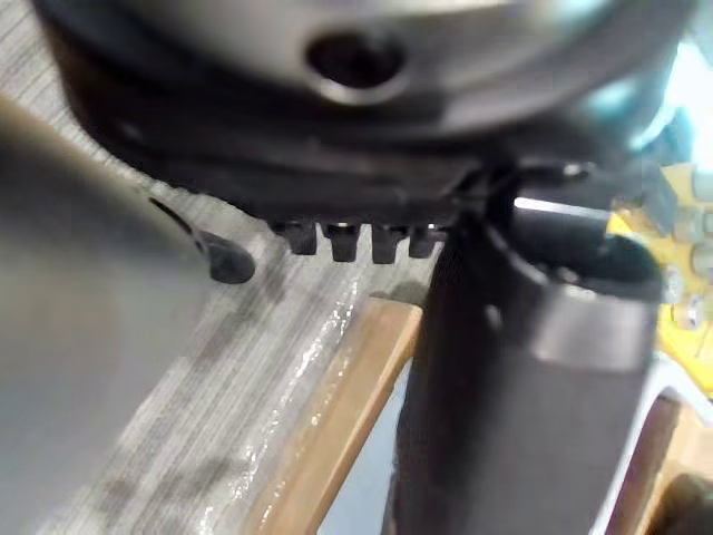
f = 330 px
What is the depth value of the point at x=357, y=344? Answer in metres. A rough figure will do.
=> ~0.61 m
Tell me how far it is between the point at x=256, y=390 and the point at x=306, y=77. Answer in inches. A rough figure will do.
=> ~25 in
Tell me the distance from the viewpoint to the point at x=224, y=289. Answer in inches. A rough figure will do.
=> ~23 in
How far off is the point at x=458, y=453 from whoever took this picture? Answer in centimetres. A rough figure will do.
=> ~6 cm
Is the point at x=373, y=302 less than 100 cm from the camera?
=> Yes
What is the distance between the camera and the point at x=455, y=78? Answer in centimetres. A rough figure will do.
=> ~4 cm
